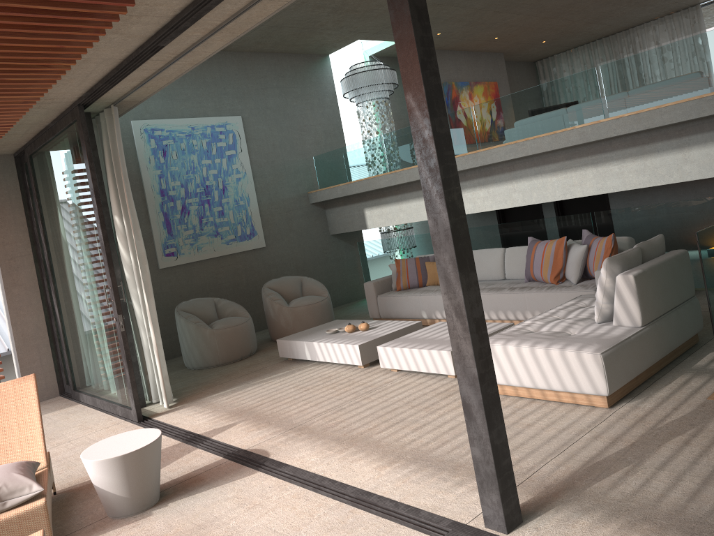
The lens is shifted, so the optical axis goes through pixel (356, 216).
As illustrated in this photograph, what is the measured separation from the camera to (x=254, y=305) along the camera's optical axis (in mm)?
9299

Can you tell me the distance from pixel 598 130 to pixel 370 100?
5.54 m

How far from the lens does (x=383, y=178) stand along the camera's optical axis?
881 centimetres

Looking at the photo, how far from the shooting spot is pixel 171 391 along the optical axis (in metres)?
6.13

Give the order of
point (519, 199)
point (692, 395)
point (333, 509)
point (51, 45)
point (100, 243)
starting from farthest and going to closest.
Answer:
point (519, 199), point (100, 243), point (692, 395), point (51, 45), point (333, 509)

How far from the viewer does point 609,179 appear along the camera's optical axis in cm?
665

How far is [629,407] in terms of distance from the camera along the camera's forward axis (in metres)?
3.83

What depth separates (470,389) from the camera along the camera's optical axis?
2.73 metres

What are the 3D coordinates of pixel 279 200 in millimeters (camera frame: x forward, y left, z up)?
(9810, 1238, 248)

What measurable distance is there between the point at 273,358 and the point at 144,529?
376cm

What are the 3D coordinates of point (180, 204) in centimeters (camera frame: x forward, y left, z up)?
(869, 248, 16)

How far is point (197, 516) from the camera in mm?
3492

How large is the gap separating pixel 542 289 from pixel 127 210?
163 inches

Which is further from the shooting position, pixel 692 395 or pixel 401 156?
pixel 401 156

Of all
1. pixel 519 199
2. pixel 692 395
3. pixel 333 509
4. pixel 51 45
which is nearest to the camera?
pixel 333 509

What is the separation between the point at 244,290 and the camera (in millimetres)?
9219

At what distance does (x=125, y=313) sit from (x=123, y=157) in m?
1.52

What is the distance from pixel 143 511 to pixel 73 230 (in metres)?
3.37

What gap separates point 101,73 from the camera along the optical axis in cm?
487

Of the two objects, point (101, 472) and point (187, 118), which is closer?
point (101, 472)

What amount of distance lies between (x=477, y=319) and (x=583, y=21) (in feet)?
35.6

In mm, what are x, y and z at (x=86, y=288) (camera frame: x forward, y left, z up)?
(6158, 2707, -722)

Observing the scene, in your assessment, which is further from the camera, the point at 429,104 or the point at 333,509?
the point at 333,509
